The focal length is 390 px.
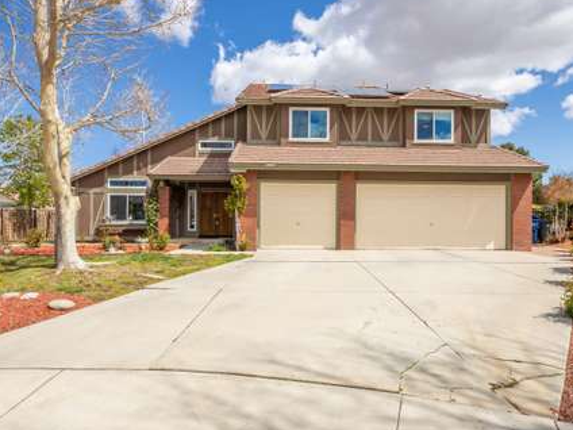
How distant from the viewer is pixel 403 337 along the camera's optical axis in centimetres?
445

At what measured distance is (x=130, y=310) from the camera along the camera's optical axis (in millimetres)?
5805

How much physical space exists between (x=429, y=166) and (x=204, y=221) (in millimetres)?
10070

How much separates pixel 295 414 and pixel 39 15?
9.56m

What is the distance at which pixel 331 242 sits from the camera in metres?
14.1

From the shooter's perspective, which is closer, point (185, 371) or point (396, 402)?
point (396, 402)

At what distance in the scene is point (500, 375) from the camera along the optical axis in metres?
3.48

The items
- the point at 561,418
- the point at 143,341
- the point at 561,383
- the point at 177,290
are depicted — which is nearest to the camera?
the point at 561,418

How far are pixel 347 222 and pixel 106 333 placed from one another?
33.8 ft

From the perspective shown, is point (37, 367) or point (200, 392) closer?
point (200, 392)

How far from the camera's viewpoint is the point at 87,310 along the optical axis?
5957 mm

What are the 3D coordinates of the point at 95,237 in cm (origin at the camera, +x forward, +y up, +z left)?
(1762, -99, 862)

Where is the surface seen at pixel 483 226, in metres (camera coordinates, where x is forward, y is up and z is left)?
(14.22, -0.42, -7.33)

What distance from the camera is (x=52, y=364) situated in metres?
3.82

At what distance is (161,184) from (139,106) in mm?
6476

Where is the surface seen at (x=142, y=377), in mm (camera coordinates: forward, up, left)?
(3439, -1427, 1261)

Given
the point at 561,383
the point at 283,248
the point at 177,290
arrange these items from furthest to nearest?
the point at 283,248, the point at 177,290, the point at 561,383

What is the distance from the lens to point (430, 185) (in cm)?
1419

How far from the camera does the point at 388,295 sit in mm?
6564

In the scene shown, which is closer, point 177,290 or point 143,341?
point 143,341

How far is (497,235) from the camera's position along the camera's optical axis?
46.6 feet

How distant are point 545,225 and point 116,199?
19.5m

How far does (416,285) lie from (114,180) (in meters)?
15.1
